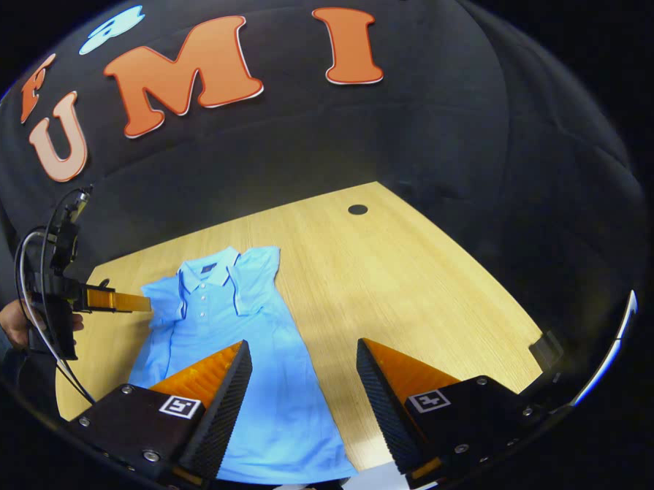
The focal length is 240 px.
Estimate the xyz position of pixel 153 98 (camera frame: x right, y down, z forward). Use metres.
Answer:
(-0.366, -0.374, 0.305)

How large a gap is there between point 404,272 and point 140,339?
54.3 cm

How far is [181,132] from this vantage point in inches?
15.76

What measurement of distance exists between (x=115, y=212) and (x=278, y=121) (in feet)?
1.779

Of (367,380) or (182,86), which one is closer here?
(367,380)

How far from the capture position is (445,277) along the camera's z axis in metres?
0.392

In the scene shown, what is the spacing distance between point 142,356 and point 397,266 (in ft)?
1.738

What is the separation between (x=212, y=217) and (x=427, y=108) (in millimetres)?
737

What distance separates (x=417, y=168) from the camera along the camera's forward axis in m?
0.672

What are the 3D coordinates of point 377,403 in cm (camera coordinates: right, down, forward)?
(2.9, 9.0, 9.0)

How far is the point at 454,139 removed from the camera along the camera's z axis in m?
0.595

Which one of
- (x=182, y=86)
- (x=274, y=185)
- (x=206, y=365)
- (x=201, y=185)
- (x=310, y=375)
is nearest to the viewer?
(x=206, y=365)

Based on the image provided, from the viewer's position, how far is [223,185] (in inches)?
21.74

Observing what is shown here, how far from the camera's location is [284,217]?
0.621 meters

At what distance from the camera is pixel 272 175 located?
0.583 m

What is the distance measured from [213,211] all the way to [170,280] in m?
0.258

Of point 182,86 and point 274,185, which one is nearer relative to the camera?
point 182,86

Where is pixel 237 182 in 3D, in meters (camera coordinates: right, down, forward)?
(-0.232, -0.187, 0.561)

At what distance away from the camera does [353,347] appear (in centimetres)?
31.3

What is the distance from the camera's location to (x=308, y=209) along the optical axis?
637 millimetres

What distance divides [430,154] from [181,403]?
2.623 ft

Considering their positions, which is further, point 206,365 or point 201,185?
point 201,185

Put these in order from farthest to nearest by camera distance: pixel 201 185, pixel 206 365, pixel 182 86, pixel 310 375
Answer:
1. pixel 201 185
2. pixel 182 86
3. pixel 310 375
4. pixel 206 365
